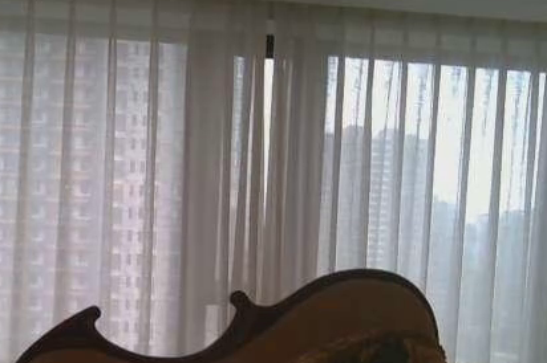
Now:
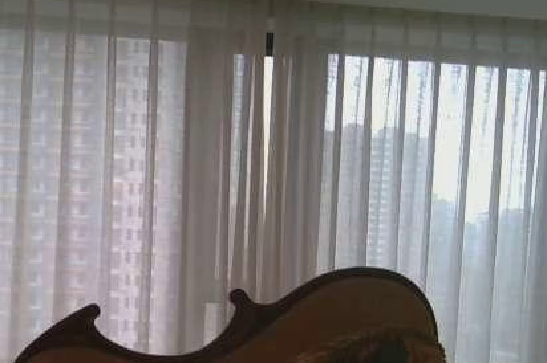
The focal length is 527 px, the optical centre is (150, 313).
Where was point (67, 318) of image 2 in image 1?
[67, 320]
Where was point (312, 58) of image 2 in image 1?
[312, 61]
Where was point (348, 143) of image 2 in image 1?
[348, 145]
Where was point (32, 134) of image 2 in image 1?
[33, 136]
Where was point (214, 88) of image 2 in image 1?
[214, 90]
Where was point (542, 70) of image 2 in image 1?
[542, 72]
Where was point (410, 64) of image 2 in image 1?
[410, 66]
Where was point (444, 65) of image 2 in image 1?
[444, 67]
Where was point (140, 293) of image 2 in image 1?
[140, 295]
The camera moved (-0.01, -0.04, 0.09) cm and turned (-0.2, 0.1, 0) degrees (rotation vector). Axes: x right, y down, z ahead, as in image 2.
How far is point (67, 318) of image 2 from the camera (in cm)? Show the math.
Same point in image 1: (67, 320)
Lens distortion: small
With the camera's turn undone = (67, 320) rotated by (0.2, -0.1, 0) degrees = (66, 318)
Shift in x = 66 - 67 = -1 px, too small to triangulate
Depth by eye ≈ 193.8 cm
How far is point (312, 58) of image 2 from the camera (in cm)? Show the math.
Same point in image 1: (312, 61)
Lens distortion: small
With the camera's turn undone = (312, 61) rotated by (0.2, -0.1, 0) degrees = (311, 59)
Shift in x = 311 - 312 = -1 px, too small to triangulate
Depth by eye ≈ 256.0 cm
